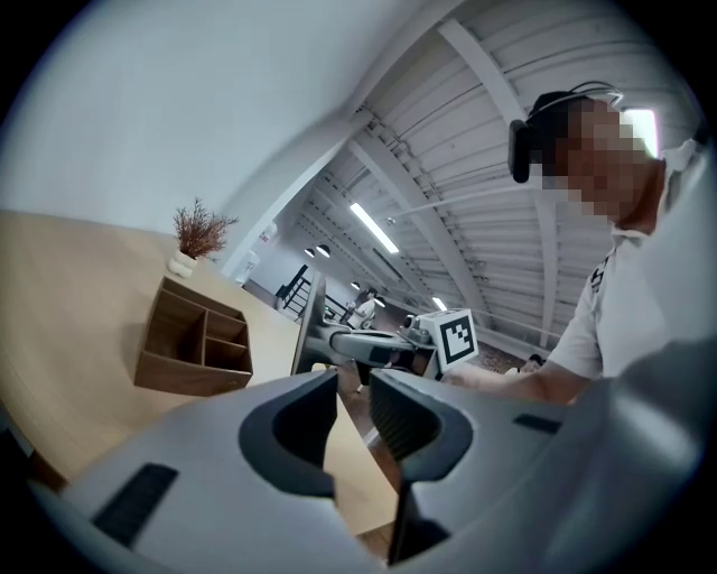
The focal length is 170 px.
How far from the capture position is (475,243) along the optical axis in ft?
7.475

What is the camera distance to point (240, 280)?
1.872 m

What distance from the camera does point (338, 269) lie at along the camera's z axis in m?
4.486

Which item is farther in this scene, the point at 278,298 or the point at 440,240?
the point at 278,298

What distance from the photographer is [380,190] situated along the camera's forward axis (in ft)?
8.622

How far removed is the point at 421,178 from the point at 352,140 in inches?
39.21

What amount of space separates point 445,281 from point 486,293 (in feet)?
3.466

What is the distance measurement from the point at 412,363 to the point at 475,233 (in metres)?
2.662

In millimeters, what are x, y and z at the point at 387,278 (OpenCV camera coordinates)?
(752, -237, 4545)

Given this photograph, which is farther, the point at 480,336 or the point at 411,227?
the point at 480,336

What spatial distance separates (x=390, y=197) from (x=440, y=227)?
984 millimetres

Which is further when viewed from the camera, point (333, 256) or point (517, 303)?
point (333, 256)

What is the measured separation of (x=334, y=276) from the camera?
445.5 centimetres

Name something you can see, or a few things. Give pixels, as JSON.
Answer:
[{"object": "held utensil", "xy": [306, 325]}, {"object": "box", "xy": [180, 370]}]

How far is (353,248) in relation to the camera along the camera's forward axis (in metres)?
4.385

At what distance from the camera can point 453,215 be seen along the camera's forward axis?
2135 millimetres

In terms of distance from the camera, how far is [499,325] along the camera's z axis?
358.3 cm

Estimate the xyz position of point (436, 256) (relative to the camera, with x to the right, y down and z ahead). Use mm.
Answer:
(1586, -643, 3281)
